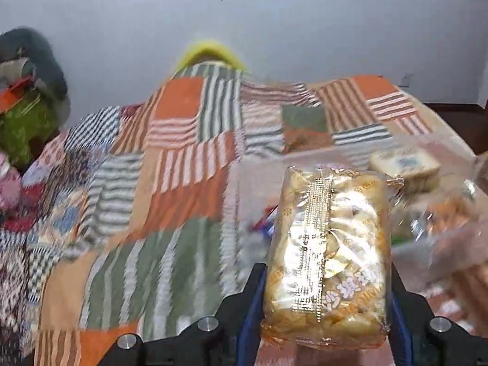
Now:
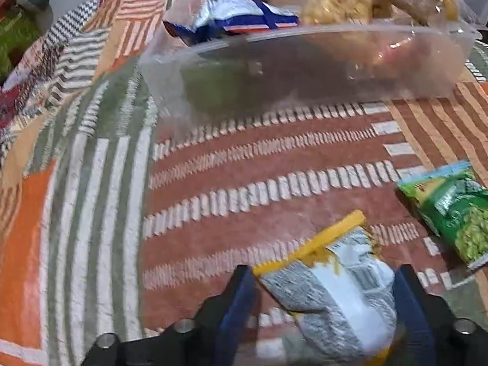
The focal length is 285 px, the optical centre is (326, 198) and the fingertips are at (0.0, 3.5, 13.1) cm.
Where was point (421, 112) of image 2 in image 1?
[475, 280]
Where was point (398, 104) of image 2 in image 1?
[457, 276]
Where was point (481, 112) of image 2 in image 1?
out of view
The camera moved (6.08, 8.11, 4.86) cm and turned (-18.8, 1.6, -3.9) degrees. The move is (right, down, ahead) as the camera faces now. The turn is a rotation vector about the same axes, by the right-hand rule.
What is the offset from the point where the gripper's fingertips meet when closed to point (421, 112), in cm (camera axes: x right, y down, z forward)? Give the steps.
In image 1: (475, 280)
Lens distortion: too large to triangulate
Estimated depth ≈ 22.7 cm
Right of the camera ≈ 8.2 cm
Down from the camera ≈ -7.4 cm
From the fingertips = (right, down, depth) - fingertips = (8.2, -7.4, 22.7) - (0.0, 3.5, 13.1) = (8.2, -10.9, 9.6) cm
Between the fingers? no
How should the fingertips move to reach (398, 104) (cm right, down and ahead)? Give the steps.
In image 1: (457, 276)
Lens distortion: too large to triangulate
Estimated depth ≈ 23.1 cm
Right of the camera ≈ 6.2 cm
Down from the camera ≈ -8.1 cm
From the fingertips = (right, down, depth) - fingertips = (6.2, -8.1, 23.1) - (0.0, 3.5, 13.1) = (6.2, -11.6, 10.0) cm
Between the fingers? no
